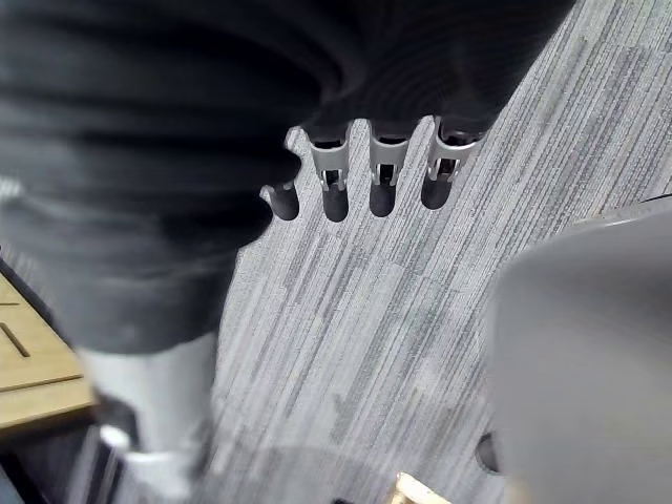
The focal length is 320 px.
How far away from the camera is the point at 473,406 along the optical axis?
57.1cm

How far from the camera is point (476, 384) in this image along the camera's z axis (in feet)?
1.88

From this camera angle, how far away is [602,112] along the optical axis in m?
0.50

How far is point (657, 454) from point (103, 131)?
257 mm

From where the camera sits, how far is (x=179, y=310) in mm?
64

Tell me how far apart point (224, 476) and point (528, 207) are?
0.85 meters

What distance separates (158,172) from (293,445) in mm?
755

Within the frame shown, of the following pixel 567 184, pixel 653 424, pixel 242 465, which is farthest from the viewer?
pixel 242 465

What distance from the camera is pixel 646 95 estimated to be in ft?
1.57

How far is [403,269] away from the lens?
2.051 feet

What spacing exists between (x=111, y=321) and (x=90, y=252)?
1.6cm

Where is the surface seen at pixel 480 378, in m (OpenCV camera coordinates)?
(0.275, 0.205, 0.570)

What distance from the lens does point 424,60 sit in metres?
0.07

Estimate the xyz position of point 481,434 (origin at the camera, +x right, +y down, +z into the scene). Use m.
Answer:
(0.272, 0.301, 0.561)

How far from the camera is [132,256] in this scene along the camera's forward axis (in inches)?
2.11

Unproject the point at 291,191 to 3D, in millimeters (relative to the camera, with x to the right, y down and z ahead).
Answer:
(-19, -38, 163)

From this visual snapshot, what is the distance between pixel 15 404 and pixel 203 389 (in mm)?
908

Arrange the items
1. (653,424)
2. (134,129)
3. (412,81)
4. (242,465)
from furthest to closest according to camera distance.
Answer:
(242,465) → (653,424) → (412,81) → (134,129)

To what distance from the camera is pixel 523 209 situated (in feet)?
1.79

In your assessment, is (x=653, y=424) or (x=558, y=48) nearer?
(x=653, y=424)

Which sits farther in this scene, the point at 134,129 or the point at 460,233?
the point at 460,233

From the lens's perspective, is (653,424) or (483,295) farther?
(483,295)

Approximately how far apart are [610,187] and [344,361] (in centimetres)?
54.9
